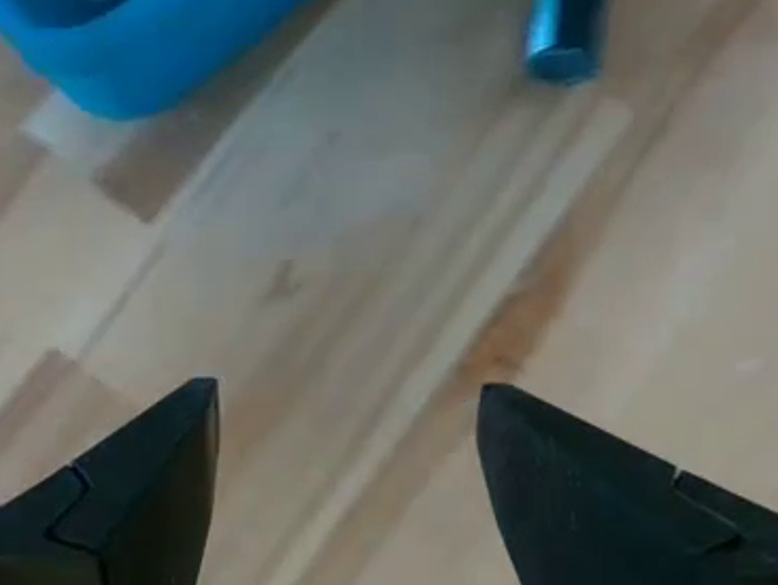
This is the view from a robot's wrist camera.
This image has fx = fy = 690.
(1) what's the in-plane offset to the dark food coloring bottle at pixel 564,45 from the tool tip's line
Report lengths in cm. Format: JSON Count right and down as positive.
Solution: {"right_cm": 6.1, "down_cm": -5.6}
(2) How far forward along the tool axis does the dark food coloring bottle at pixel 564,45 sit relative to the gripper's fingertips, in cm? Format: JSON
Solution: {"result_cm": 9.9}
